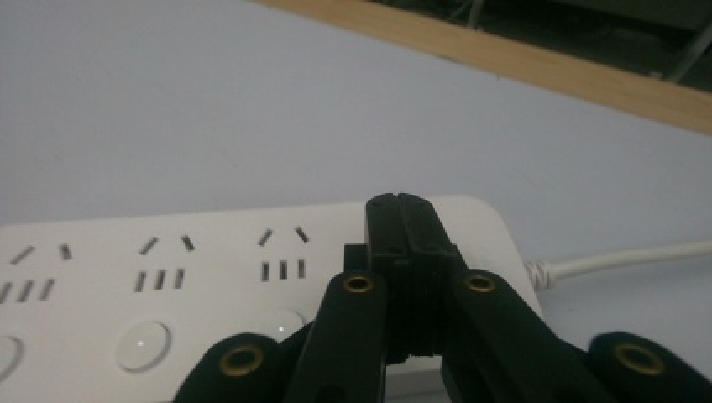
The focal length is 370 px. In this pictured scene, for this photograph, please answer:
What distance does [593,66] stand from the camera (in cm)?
30.8

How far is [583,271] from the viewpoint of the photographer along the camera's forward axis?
0.151m

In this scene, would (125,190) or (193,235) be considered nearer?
(193,235)

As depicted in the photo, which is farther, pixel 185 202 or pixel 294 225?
pixel 185 202

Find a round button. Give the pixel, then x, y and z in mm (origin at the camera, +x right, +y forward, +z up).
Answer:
(143, 345), at (-65, 111, -44)

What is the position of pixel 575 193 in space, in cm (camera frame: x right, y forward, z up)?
(12.2, 20.0, 0.5)

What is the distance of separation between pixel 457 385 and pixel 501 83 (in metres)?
0.240

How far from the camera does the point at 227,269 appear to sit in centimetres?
13.0

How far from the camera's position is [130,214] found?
175 millimetres

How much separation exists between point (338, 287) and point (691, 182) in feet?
0.800

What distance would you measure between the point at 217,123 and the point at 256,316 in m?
0.138

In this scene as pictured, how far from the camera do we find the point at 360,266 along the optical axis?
0.087 m

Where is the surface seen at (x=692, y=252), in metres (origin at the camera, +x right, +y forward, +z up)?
(0.150, 0.161, -0.022)

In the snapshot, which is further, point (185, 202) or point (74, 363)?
point (185, 202)

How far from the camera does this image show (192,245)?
0.135 m

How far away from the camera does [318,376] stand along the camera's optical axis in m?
0.052

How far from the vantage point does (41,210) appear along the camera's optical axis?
0.173 m

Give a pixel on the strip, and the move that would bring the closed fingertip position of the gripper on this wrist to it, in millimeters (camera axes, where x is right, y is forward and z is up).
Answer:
(168,277), offset (-74, 14, -18)

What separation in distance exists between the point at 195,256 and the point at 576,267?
15.1 centimetres
